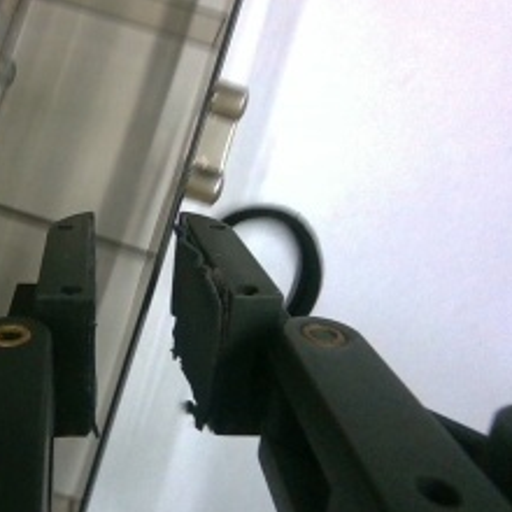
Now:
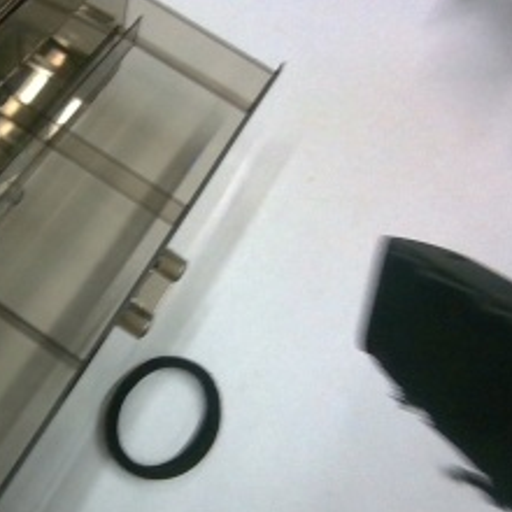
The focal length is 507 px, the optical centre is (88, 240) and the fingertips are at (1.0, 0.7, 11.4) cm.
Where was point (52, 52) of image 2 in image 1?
out of view
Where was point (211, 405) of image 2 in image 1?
[306, 254]
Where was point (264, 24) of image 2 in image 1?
out of view
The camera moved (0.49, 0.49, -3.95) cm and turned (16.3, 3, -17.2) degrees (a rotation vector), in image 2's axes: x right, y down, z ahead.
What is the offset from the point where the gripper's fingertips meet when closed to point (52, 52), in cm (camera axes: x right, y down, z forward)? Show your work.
Match in image 1: out of view, so can't triangulate
Estimated depth: about 20.3 cm
Right of the camera = (x - centre x) * depth / focal length = (52 - 88) * 20.3 / 507 = -1.4 cm
Down from the camera = (y - centre y) * depth / focal length = (52 - 240) * 20.3 / 507 = -7.5 cm
Offset = (right, down, depth) - fingertips = (-1.4, -7.5, 20.3) - (1.0, 0.7, 11.4) = (-2.4, -8.2, 8.9) cm
Would closing now pinch that exact spot? no
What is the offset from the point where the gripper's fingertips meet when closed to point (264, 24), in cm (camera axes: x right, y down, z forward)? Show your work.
Match in image 1: out of view, so can't triangulate
Estimated depth: about 30.5 cm
Right of the camera = (x - centre x) * depth / focal length = (264 - 88) * 30.5 / 507 = 10.6 cm
Down from the camera = (y - centre y) * depth / focal length = (24 - 240) * 30.5 / 507 = -13.0 cm
Offset = (right, down, depth) - fingertips = (10.6, -13.0, 30.5) - (1.0, 0.7, 11.4) = (9.6, -13.7, 19.1) cm
Would closing now pinch that exact spot? no
